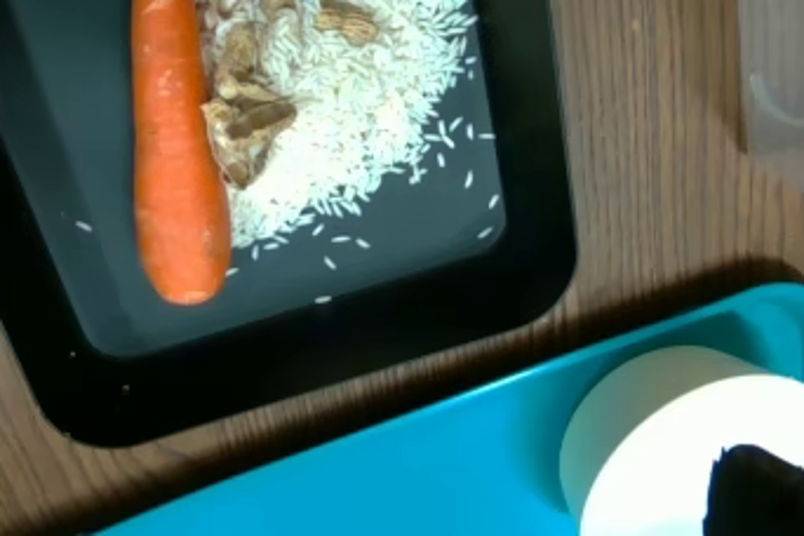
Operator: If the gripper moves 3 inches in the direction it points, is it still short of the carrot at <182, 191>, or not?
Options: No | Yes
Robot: Yes
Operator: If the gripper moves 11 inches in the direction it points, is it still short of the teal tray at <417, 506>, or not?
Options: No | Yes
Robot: No
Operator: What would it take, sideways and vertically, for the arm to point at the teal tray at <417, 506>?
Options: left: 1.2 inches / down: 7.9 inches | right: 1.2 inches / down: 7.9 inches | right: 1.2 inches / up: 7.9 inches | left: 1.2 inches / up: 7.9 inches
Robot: right: 1.2 inches / down: 7.9 inches
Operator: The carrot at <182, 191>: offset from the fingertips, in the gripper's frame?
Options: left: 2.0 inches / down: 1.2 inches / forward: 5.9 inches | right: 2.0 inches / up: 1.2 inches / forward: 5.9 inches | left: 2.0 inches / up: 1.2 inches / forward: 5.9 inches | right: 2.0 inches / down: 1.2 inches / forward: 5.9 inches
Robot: left: 2.0 inches / down: 1.2 inches / forward: 5.9 inches
